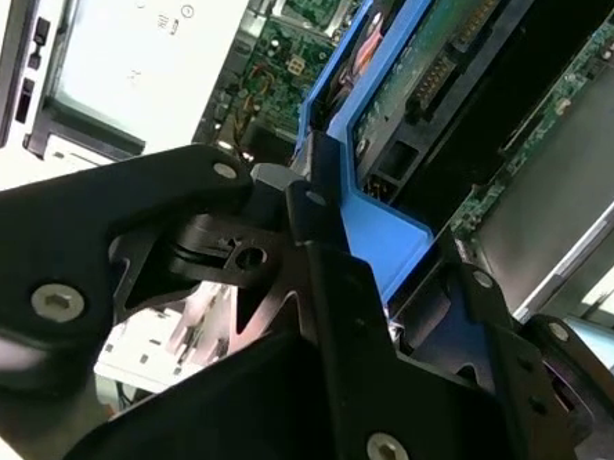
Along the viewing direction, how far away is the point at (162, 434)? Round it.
6 centimeters
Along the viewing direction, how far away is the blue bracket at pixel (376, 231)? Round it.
13 centimeters
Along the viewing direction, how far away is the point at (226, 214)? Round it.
10 centimeters
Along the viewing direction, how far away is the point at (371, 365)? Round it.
8 centimeters
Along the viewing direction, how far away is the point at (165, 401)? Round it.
7 centimeters
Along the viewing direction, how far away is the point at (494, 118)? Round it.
13 centimeters
